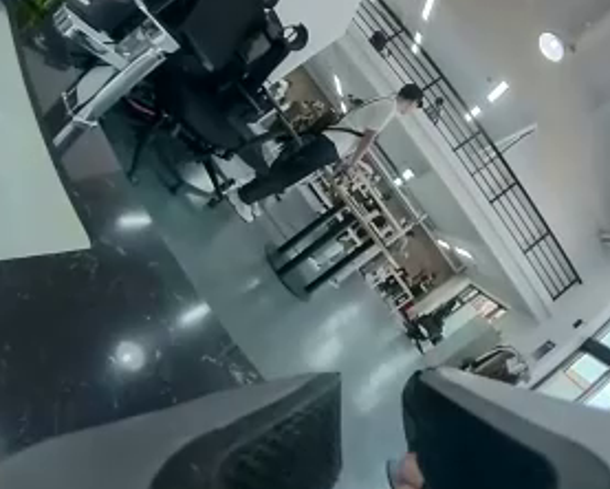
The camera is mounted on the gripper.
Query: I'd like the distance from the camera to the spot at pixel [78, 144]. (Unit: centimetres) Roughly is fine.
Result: The camera is 41 centimetres from the spot at pixel [78, 144].
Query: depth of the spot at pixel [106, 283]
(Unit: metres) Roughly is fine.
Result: Looks like 0.33 metres.
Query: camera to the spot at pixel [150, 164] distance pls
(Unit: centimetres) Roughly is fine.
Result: Close to 185 centimetres.
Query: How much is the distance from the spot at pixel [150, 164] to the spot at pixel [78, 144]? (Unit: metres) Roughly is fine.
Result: Just about 1.58 metres.
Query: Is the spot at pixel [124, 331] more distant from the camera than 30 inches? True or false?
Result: false
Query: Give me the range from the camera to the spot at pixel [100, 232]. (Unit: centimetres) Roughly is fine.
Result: The camera is 36 centimetres from the spot at pixel [100, 232].
